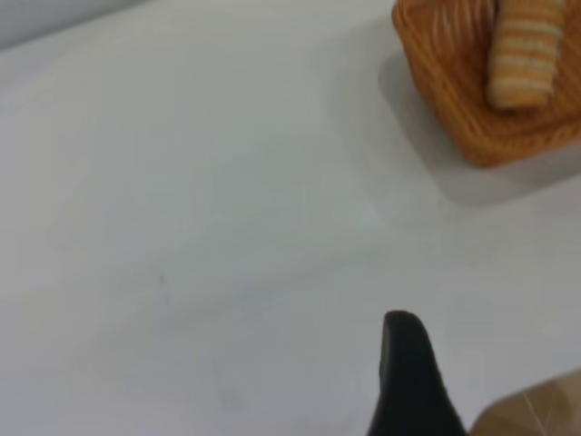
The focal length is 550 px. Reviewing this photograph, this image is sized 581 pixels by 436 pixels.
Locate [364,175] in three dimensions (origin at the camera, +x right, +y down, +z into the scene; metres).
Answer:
(0.067, -0.049, 0.550)

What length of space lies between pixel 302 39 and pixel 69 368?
0.417 metres

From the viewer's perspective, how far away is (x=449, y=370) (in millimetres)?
464

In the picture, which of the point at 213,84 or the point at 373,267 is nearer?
the point at 373,267

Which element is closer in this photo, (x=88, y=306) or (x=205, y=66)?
(x=88, y=306)

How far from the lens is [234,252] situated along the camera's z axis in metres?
0.526

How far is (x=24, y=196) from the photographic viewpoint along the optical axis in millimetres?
572

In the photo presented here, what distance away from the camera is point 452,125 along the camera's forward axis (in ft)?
1.627

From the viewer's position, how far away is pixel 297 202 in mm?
544

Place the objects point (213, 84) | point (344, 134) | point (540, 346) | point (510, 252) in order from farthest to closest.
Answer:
point (213, 84) → point (344, 134) → point (510, 252) → point (540, 346)

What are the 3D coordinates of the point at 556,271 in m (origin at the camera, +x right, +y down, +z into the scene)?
(0.228, 0.041, 0.493)

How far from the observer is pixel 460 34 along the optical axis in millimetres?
569

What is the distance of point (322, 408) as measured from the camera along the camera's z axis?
1.508 ft

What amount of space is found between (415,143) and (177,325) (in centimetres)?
29.1

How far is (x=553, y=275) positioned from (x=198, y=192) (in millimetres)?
339

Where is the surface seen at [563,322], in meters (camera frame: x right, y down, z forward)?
(0.225, 0.083, 0.474)

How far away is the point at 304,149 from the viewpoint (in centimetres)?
57.0

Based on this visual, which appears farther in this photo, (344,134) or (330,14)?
(330,14)

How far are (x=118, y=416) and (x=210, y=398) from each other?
78 millimetres

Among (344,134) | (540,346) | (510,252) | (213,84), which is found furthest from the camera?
(213,84)

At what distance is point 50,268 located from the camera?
53.5 cm

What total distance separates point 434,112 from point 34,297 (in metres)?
0.423

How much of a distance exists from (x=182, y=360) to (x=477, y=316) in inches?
10.19
